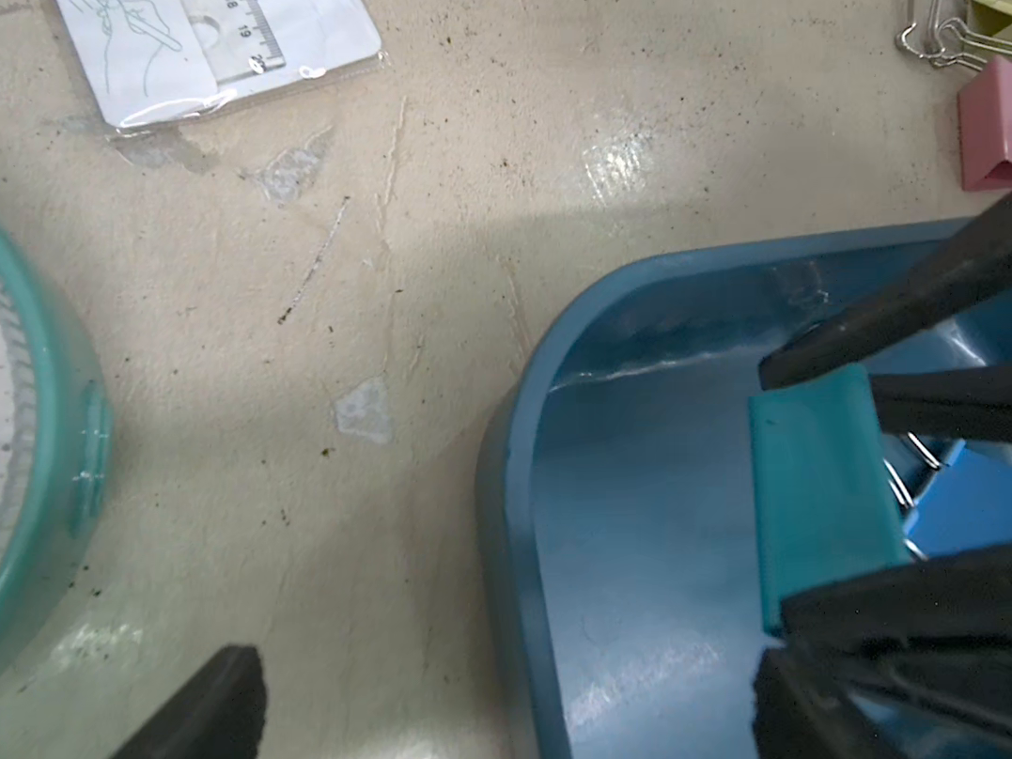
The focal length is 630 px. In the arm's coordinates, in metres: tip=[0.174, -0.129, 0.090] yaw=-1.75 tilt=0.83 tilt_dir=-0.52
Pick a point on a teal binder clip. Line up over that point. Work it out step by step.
Teal binder clip: pixel (815, 494)
Going straight down, the gripper lands at: (430, 618)
Error right in the image: about 0.061 m
Error up in the image: about 0.026 m
Image right, in the arm's axes = (cos(yaw), sin(yaw)) = (cos(-1.75), sin(-1.75)) = (-0.178, -0.984)
Image up, in the arm's axes = (-sin(yaw), cos(yaw)) = (0.984, -0.178)
Move = error right * image right + error up * image up = 0.061 * (-0.178, -0.984) + 0.026 * (0.984, -0.178) = (0.015, -0.065) m
Target = tip + move = (0.174, -0.129) + (0.015, -0.065) = (0.189, -0.194) m
Distance to move = sqrt(0.015^2 + (-0.065)^2) = 0.067 m
Lined up before the move (within 0.02 m)? 0.067 >= 0.02, so no
